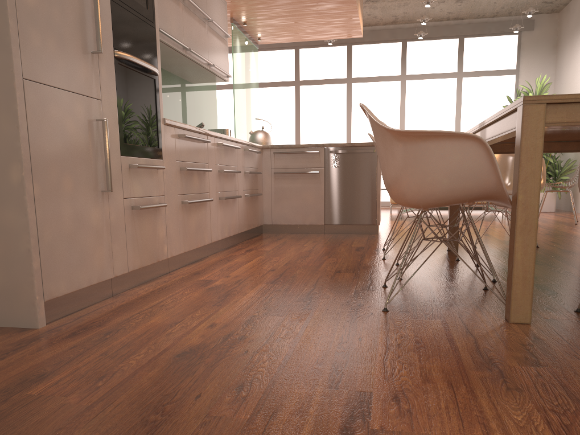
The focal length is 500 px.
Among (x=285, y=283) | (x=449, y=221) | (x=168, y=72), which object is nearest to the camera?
(x=285, y=283)

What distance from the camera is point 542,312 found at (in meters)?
2.00

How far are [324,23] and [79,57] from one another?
5420mm

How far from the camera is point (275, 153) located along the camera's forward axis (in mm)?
5134

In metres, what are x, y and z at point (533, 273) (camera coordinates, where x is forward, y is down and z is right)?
(1.82, 0.20, 0.88)

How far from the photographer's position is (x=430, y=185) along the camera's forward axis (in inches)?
78.6

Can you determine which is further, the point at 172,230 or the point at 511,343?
the point at 172,230

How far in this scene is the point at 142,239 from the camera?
104 inches

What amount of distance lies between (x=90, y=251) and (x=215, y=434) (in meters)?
1.39

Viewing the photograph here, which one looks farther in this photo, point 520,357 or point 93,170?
point 93,170

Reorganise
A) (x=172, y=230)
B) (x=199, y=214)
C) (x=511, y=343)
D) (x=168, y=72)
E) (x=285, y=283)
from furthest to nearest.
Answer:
(x=168, y=72), (x=199, y=214), (x=172, y=230), (x=285, y=283), (x=511, y=343)

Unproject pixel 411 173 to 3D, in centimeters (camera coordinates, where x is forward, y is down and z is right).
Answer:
(201, -17, 48)

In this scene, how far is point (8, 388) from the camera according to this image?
1289 millimetres

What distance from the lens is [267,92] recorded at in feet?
33.9

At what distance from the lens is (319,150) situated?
5.09 metres

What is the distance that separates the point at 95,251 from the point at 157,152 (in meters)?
0.82

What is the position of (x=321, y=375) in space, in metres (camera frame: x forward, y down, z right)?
(1.35, 0.44, 0.09)

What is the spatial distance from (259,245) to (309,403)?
122 inches

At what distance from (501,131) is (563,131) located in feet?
3.05

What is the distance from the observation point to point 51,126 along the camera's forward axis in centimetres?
196

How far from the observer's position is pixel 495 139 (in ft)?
7.75

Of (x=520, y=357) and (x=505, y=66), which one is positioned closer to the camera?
(x=520, y=357)

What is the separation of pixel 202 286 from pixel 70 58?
1186mm
